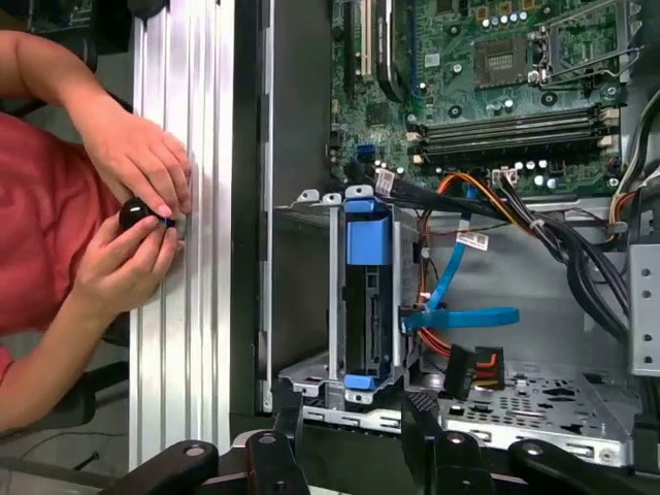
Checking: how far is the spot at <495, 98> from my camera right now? ~0.35 m
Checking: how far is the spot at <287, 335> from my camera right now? ~0.31 m
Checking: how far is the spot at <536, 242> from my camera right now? ~0.35 m
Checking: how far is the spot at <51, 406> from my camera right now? ~0.57 m
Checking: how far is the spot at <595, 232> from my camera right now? ~0.33 m
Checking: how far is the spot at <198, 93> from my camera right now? ~0.51 m
